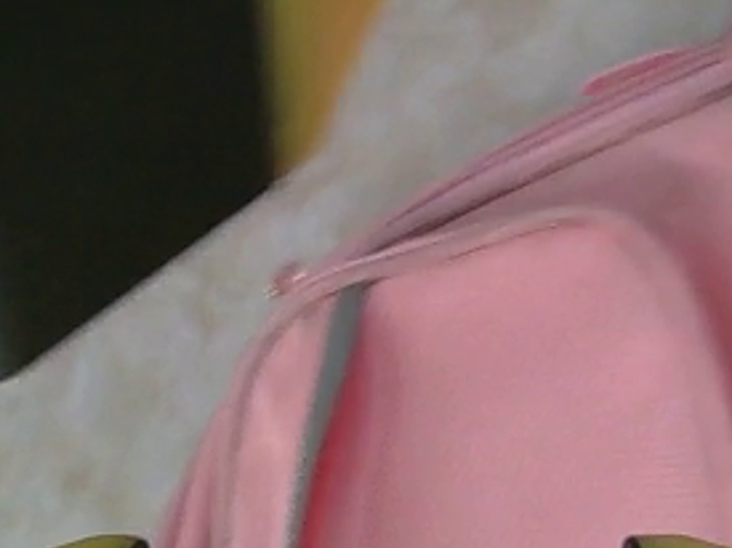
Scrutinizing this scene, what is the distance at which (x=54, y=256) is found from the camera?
0.313 ft

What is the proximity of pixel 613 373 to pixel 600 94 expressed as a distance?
0.283 ft

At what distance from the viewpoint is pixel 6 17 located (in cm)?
8.3

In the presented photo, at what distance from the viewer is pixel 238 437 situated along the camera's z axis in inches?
11.72

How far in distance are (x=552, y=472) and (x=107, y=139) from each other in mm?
168

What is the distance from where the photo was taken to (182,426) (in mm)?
457

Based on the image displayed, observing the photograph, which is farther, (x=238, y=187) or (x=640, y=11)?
(x=640, y=11)

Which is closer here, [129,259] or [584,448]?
[129,259]

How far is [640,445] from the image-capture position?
22.6 cm

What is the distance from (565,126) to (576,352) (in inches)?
2.88

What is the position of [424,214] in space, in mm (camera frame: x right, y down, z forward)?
(17, -18, 304)

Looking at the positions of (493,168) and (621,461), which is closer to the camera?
(621,461)

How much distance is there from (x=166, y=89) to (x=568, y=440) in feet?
0.543

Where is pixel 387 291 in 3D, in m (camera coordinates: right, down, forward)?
(0.006, 0.004, 0.273)

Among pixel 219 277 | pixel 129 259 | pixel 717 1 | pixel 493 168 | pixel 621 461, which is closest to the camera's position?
pixel 129 259

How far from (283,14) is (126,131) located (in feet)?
0.061

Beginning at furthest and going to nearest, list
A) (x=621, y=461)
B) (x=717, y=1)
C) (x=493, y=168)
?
(x=717, y=1)
(x=493, y=168)
(x=621, y=461)

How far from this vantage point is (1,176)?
8.9 centimetres

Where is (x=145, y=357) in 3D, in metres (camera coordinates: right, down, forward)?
(-0.101, 0.038, 0.485)

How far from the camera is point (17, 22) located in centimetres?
8.3

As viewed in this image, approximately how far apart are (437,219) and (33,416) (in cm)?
30.3

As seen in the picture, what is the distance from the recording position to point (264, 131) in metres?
0.103

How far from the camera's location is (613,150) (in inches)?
10.33
